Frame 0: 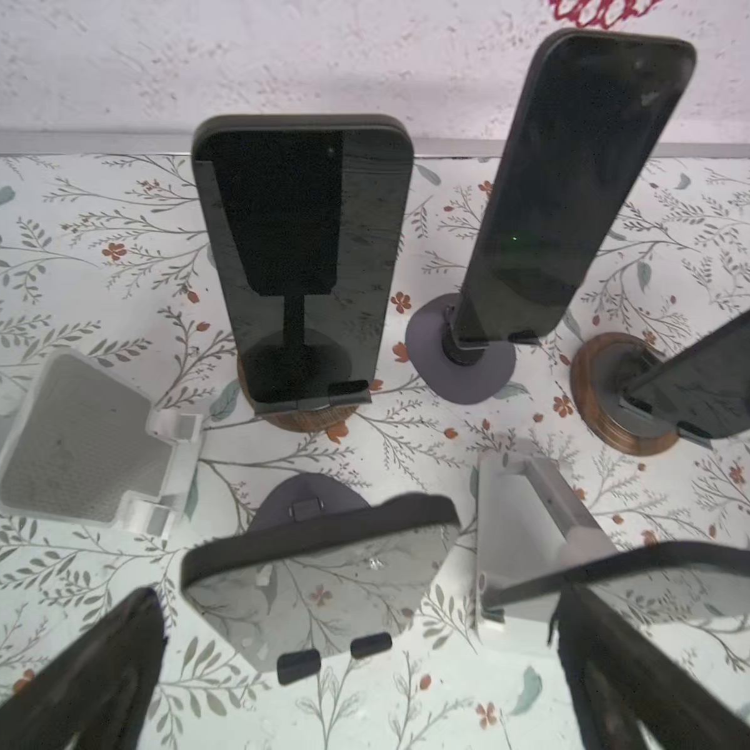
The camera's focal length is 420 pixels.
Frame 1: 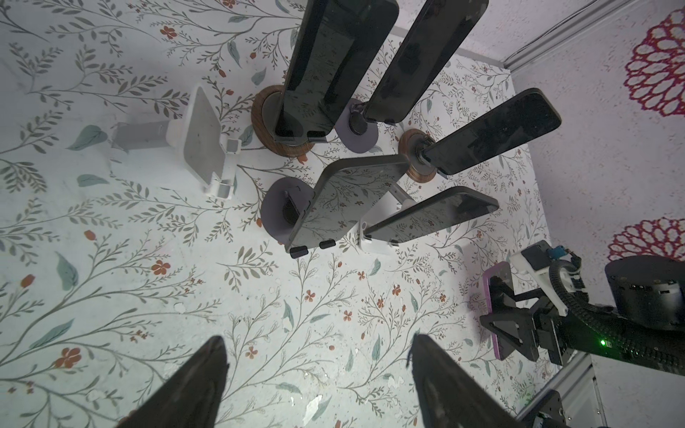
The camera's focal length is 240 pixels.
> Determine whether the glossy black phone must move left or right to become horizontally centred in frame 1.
left
